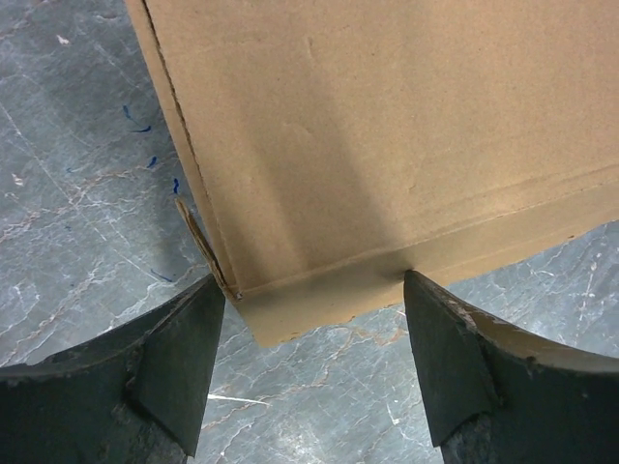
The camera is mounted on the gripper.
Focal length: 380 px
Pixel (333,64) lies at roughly 117mm from the camera.
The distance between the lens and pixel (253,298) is 125mm.
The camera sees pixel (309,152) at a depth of 118mm.
